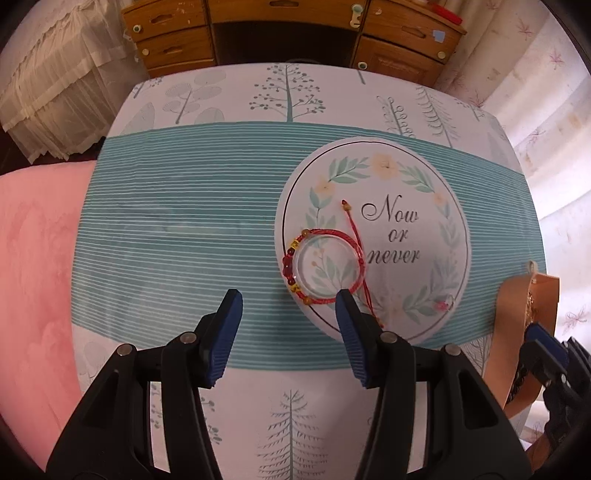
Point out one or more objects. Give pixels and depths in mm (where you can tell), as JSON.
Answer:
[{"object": "cloth", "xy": [184, 229], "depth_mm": 181}, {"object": "red bracelet", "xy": [323, 271]}]

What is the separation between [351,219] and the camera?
188 millimetres

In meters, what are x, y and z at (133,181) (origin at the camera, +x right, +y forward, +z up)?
(-0.164, 0.192, 0.052)

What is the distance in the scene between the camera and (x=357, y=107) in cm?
22.9

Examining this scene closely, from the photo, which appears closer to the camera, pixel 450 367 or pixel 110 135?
pixel 450 367

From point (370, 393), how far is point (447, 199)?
0.206m

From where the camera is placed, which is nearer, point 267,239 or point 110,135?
point 267,239

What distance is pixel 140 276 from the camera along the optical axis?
6.56 inches

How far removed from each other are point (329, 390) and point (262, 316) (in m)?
0.083

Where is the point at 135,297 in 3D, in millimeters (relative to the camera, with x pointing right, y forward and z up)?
(-136, 161, -58)

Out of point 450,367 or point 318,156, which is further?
point 318,156

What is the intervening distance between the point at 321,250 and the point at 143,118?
268 mm

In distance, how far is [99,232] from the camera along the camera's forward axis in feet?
0.577

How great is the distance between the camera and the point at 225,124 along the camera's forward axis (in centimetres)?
21.3

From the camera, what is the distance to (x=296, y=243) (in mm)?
178

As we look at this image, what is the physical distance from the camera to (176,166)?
0.649 feet

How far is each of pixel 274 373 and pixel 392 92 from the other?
35.0 centimetres

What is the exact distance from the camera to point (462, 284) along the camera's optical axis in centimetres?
17.4
